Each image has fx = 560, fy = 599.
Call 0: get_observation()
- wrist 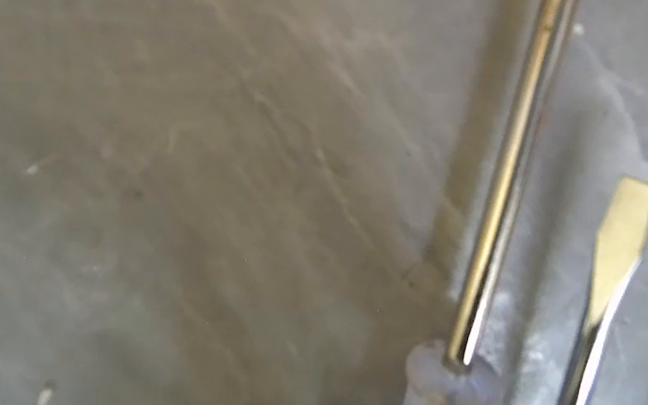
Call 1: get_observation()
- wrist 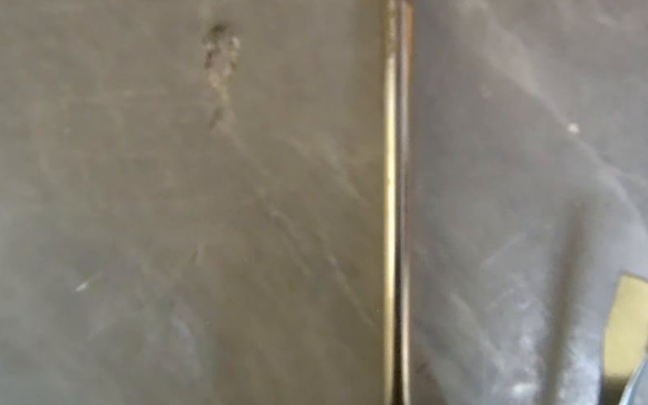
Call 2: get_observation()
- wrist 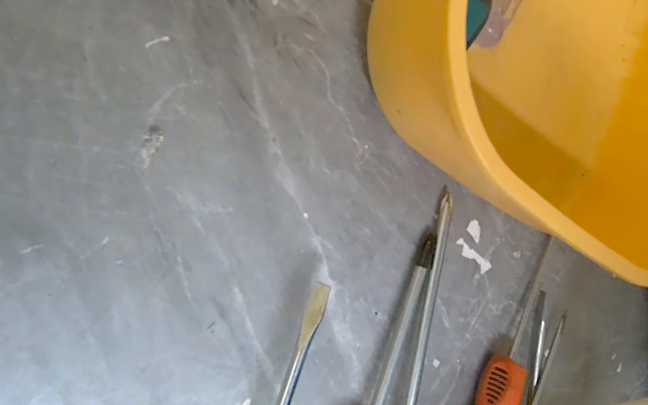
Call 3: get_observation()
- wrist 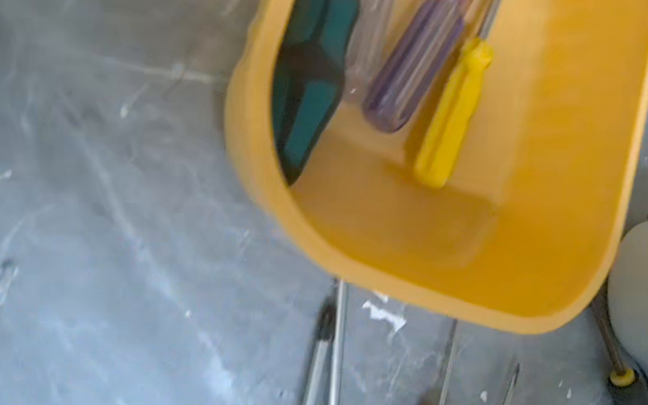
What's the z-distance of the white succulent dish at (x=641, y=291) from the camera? 290 millimetres
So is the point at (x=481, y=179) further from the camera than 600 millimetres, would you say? no
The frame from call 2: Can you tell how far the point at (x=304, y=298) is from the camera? 202 millimetres
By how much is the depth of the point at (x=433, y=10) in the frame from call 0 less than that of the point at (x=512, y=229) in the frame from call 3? 179 millimetres
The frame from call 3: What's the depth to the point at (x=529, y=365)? 289 millimetres
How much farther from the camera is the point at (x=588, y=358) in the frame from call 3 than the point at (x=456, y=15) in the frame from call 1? 230 millimetres
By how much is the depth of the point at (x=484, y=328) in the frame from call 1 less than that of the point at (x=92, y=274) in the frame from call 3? 99 millimetres
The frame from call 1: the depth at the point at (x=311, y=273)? 93 millimetres
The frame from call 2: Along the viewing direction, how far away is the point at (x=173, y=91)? 171 millimetres
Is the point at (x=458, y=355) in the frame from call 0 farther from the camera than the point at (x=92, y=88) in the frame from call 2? no
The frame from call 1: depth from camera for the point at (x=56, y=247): 94 millimetres
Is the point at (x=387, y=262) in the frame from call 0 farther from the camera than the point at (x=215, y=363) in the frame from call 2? no
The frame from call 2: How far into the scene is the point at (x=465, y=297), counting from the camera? 240 millimetres
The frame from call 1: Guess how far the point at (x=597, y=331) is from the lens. 94 millimetres
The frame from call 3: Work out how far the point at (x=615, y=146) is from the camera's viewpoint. 225 millimetres
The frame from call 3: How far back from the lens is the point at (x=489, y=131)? 266 millimetres
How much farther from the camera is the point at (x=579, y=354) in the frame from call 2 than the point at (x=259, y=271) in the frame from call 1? 191 millimetres
